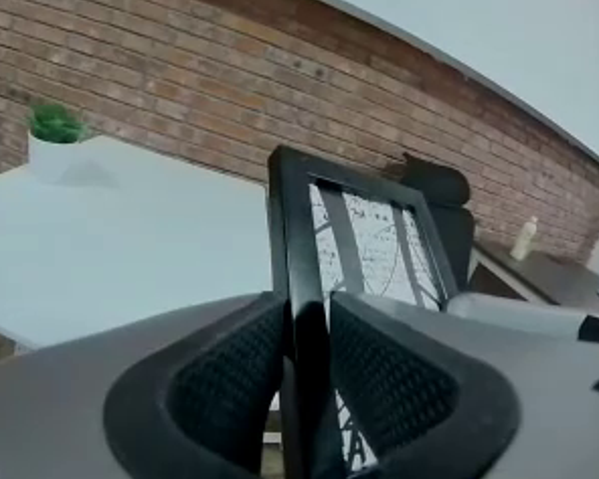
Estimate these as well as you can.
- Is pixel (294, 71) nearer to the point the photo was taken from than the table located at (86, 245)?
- nope
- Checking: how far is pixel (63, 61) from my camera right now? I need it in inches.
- Depth: 29.7 in.
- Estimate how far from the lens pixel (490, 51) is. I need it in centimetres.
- Somewhere near 87.8 cm.
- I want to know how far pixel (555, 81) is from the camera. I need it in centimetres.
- About 99.8 cm.
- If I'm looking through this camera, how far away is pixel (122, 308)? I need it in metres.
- Close to 0.400 m.
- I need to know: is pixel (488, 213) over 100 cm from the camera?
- yep
